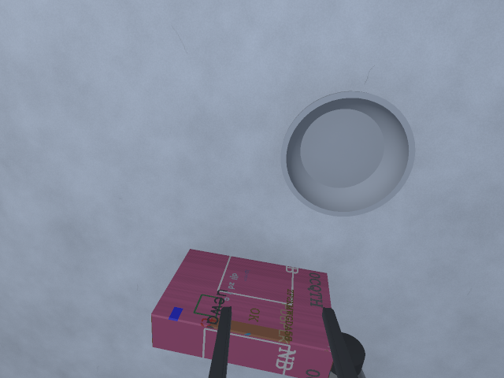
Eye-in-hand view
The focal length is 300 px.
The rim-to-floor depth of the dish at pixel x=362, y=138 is 2 cm.
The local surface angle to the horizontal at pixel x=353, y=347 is 90 deg.
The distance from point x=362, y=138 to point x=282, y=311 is 12 cm.
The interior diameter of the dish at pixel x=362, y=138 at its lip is 7 cm.
